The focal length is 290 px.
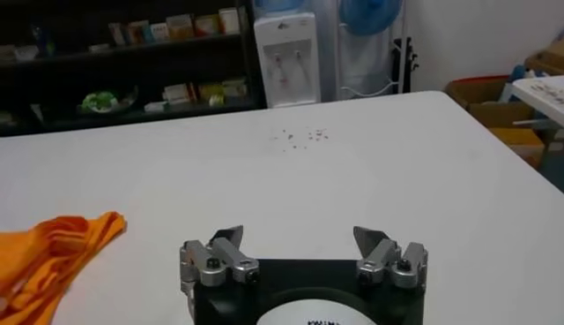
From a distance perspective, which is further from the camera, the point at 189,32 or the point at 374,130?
the point at 189,32

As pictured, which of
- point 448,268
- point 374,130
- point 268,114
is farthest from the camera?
point 268,114

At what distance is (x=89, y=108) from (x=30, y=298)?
5.830ft

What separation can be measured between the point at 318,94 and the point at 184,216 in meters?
1.316

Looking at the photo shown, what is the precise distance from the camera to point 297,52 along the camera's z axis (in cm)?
144.9

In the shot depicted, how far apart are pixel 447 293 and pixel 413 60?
183.6cm

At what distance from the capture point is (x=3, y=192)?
54.0cm

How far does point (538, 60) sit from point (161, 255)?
2246 millimetres

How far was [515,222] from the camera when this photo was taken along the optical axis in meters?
0.318

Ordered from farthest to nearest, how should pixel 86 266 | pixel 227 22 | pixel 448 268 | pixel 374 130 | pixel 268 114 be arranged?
pixel 227 22
pixel 268 114
pixel 374 130
pixel 86 266
pixel 448 268

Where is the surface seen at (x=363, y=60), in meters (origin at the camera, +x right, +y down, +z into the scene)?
(0.494, -0.649, 1.815)

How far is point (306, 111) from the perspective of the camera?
648 millimetres

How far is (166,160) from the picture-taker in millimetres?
553

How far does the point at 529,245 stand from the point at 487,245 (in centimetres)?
3.8

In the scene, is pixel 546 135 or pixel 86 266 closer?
pixel 86 266

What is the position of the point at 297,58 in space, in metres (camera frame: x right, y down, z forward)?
(0.062, -0.533, 1.468)

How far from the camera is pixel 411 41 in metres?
1.741

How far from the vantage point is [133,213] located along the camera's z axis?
430 millimetres

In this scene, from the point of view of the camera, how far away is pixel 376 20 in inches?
50.88

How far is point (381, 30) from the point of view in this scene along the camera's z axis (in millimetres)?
1372

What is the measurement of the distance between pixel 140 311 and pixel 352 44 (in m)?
1.805

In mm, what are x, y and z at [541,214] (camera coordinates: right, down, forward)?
(288, 57, 322)

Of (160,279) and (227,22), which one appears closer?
(160,279)
